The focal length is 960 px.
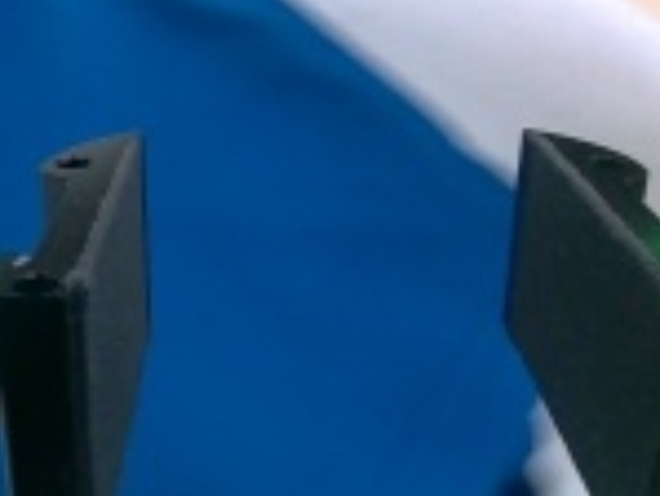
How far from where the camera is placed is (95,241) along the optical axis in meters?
0.09

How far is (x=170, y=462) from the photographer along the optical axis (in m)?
0.18

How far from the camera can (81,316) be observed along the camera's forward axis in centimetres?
7.9

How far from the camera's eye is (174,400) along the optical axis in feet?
0.63

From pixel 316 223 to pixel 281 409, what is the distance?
53 millimetres

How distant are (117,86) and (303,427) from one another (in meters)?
0.10

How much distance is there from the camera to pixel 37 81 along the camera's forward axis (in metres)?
0.23

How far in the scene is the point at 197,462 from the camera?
185mm

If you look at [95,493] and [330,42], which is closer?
[95,493]

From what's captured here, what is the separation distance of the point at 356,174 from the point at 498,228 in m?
0.04

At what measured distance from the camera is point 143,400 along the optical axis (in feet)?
0.62

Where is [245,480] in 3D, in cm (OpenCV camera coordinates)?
(-1.7, 4.5, 18.7)

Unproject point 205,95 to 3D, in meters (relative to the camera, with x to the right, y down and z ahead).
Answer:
(-0.033, -0.040, 0.247)

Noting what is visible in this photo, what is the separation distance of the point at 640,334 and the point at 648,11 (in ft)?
1.14

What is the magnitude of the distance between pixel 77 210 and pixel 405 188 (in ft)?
0.55

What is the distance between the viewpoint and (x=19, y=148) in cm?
21.6

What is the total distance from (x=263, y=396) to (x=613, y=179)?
114 mm

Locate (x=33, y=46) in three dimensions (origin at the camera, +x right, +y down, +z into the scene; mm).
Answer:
(-75, -51, 236)

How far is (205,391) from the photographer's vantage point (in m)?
0.20
